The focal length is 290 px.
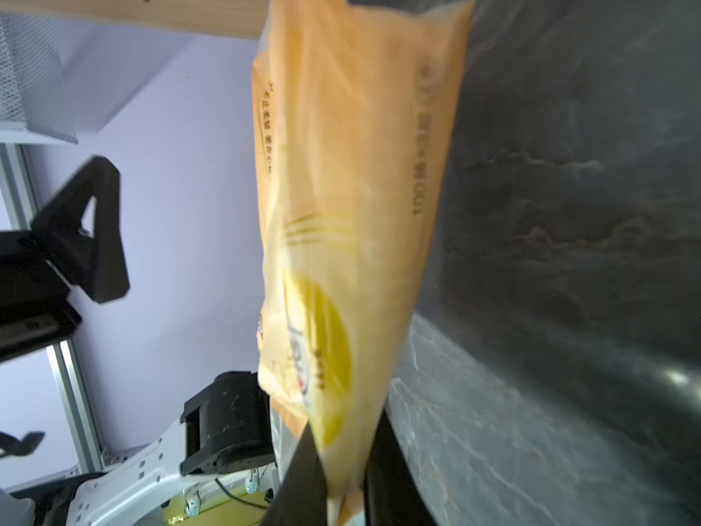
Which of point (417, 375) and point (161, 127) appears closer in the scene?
point (417, 375)

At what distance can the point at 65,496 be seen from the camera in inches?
12.93

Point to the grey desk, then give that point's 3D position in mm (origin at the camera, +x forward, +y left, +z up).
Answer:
(581, 228), at (79, -60, 9)

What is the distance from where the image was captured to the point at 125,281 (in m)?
0.184

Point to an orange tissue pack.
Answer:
(353, 228)

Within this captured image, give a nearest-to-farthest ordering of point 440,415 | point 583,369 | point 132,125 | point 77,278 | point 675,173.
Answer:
point 675,173 → point 583,369 → point 440,415 → point 77,278 → point 132,125

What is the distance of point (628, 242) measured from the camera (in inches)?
2.78

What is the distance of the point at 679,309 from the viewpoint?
6.4 cm

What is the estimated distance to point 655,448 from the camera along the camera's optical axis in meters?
0.072

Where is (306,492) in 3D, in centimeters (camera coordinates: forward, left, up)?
(6.1, 0.9, -4.4)

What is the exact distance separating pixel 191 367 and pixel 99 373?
0.151m

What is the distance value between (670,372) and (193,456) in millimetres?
334

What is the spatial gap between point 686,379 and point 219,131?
603 millimetres

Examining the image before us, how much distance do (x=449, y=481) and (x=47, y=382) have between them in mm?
670

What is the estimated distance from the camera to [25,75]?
32.8cm

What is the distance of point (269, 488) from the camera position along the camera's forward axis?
0.212ft

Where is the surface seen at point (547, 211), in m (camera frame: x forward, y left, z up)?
(0.086, -0.057, 0.014)

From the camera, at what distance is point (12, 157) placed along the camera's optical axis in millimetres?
420

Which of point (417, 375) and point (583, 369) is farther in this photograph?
point (417, 375)
